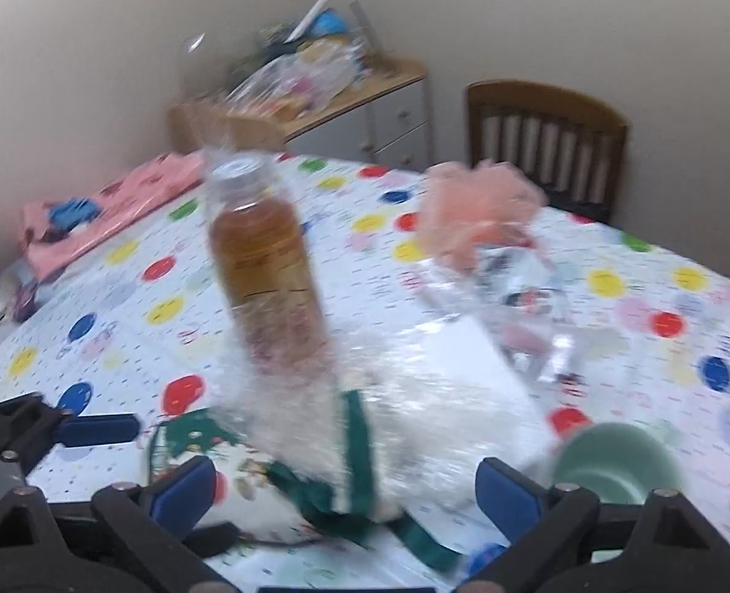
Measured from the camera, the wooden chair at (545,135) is 108.5 cm away.
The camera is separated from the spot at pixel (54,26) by 62.8 cm.
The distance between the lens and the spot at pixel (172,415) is 35.7 cm.
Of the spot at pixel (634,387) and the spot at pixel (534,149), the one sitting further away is the spot at pixel (534,149).
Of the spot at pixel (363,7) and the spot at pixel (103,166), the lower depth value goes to the spot at pixel (103,166).
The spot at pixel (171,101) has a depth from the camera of 92.5 cm.
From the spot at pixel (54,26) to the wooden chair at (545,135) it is 116.5 cm.
